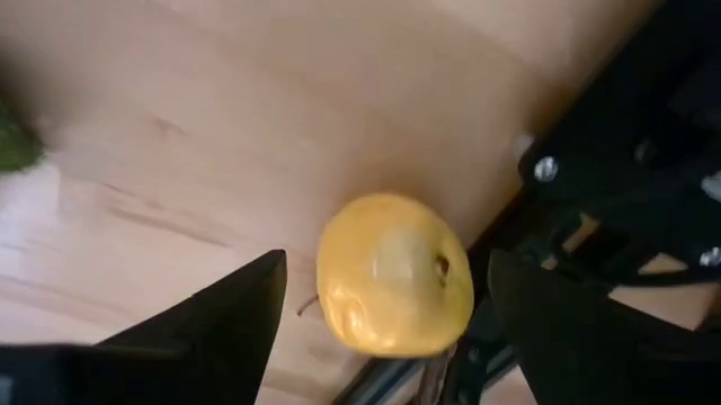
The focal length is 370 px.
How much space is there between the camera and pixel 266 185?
0.612 feet

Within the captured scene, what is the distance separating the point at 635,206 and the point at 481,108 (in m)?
0.09

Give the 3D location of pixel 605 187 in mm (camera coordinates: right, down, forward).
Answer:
(109, -7, 159)

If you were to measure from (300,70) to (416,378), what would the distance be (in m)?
0.22

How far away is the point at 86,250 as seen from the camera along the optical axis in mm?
215

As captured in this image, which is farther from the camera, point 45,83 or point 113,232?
point 113,232

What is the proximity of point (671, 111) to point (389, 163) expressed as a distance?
11.0 cm

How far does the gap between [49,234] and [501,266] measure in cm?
24.7

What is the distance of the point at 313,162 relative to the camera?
0.589 ft

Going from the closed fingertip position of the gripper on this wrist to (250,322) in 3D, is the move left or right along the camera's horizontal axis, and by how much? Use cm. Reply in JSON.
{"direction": "left", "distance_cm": 3.4}

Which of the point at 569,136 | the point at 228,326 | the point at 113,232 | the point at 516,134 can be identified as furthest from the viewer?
the point at 113,232

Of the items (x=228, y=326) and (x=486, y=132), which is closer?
(x=228, y=326)

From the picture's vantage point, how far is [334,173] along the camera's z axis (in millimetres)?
182

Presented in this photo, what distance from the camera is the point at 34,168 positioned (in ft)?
0.61

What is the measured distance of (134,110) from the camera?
0.17 metres

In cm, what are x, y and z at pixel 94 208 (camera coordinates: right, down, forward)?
(-14.7, 0.3, 19.9)

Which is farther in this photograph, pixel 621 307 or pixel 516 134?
pixel 516 134

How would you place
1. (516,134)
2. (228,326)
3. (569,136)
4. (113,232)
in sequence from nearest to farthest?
(228,326) < (569,136) < (516,134) < (113,232)

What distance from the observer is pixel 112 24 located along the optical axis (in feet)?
0.49

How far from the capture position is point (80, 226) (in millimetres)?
206

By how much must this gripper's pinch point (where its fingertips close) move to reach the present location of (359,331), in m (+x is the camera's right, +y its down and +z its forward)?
(-0.010, 0.036, 0.044)

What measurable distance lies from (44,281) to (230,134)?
0.566ft

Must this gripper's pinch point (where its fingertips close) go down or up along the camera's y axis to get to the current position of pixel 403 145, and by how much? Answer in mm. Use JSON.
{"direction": "up", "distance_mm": 46}

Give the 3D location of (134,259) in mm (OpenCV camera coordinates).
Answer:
(-136, 34, 217)

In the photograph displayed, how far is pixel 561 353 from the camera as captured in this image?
0.244 ft

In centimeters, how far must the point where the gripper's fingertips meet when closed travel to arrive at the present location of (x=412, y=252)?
4.3

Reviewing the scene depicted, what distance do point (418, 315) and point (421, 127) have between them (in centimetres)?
8.4
